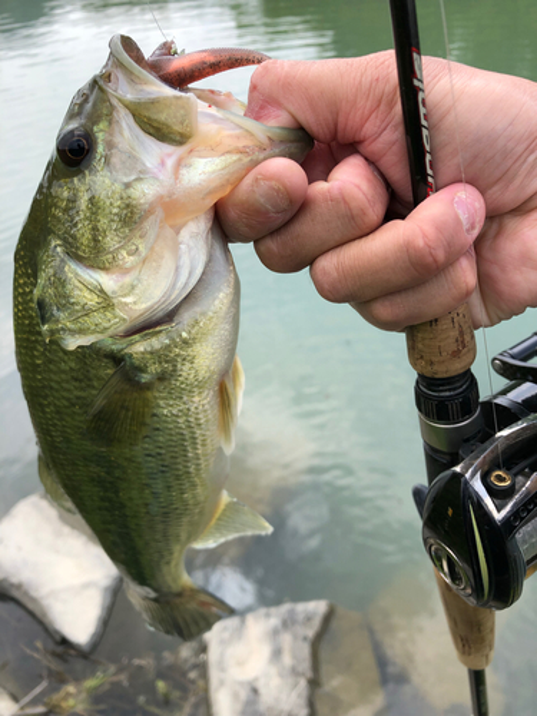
From the camera, how far is the cork rod grip seen at [447, 361]?
a. 0.788 m
b. 0.363 m
b. 0.363 m
Please report the distance between the lens and the fish tail fin seen at [181, 609].
a. 0.494 m
b. 0.862 m
c. 1.506 m
d. 2.630 m
a. 0.494 m
